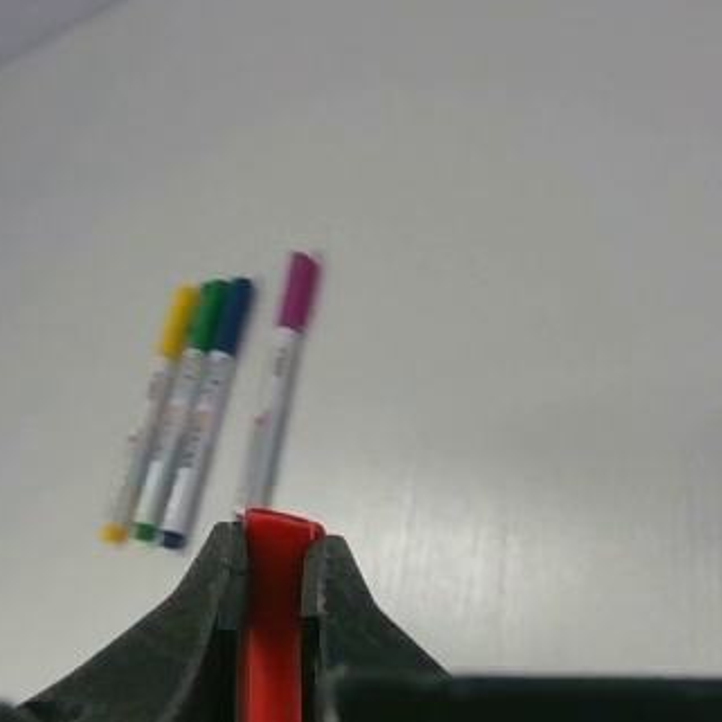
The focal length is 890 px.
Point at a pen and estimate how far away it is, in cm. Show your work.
Pixel: (196, 459)
Endpoints: (171, 548), (242, 279)
Size in pixels = sqrt((242 - 171)**2 + (548 - 279)**2) = 278 px
Real size ~ 14.0 cm
Depth = focal length * real size / size in pixels = 890 * 14.0 / 278 = 44.8 cm
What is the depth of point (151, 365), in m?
0.48
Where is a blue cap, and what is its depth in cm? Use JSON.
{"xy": [241, 291], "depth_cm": 44.9}
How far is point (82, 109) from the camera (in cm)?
63.3
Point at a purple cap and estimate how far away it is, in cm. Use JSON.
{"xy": [300, 286], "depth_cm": 42.5}
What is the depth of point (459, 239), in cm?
38.9
